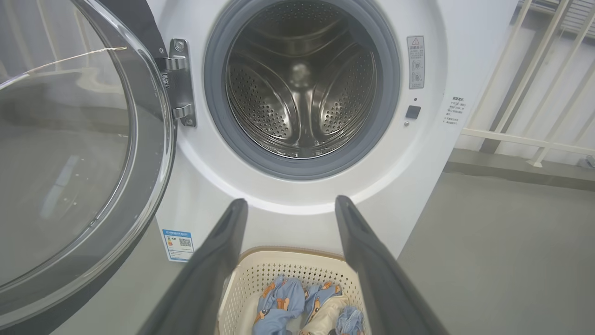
distance the surface at (215, 86) and the surface at (454, 214)
Options: 106.3 cm | 70.9 cm | 159.4 cm

106.3 cm

Quick one: how much further out is the surface at (535, 148) than the surface at (215, 86)?
Options: 229.3 cm | 106.2 cm

106.2 cm

Depth to the surface at (502, 294), please.
Options: 129.6 cm | 65.7 cm | 255.8 cm

65.7 cm

Roughly how far is the surface at (201, 68) from the surface at (110, 21) in the actual scene?
Options: 10.3 cm | 17.4 cm

17.4 cm

Looking from the camera, how much further away is the surface at (552, 151) than the surface at (110, 21)?
Options: 29.8 cm | 120.2 cm | 14.9 cm | 59.9 cm

120.2 cm

What depth would a depth sensor at the camera report for the surface at (454, 214)?
Options: 42.0 cm | 64.3 cm | 27.4 cm | 98.5 cm

98.5 cm

